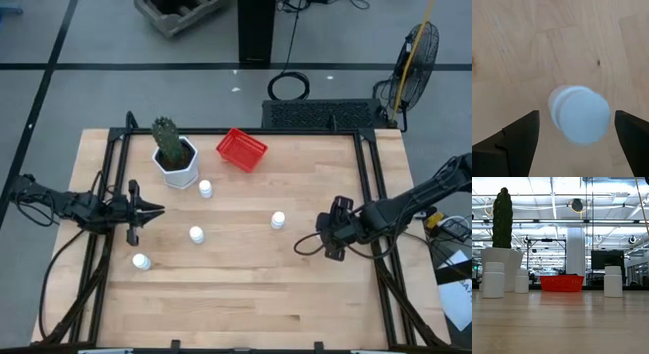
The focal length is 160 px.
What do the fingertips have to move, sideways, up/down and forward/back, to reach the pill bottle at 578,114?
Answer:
right: 0.0 cm, up: 0.6 cm and back: 0.8 cm
